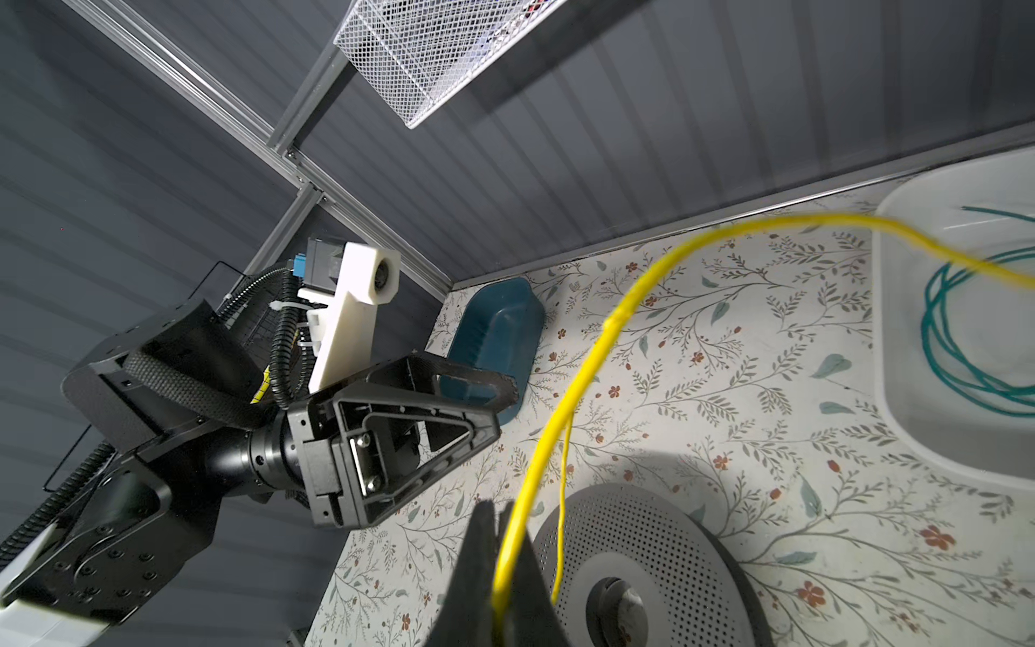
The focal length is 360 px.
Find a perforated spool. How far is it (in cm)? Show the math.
Location: (627, 531)
Endpoints: (565, 565), (725, 565)
Size in pixels = 725 - 565 = 160 px
True size: about 13.6 cm
Depth = focal length * true size / size in pixels = 360 * 13.6 / 160 = 30.6 cm
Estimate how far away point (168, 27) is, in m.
0.578
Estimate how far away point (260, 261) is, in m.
0.677
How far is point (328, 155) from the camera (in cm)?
71.4
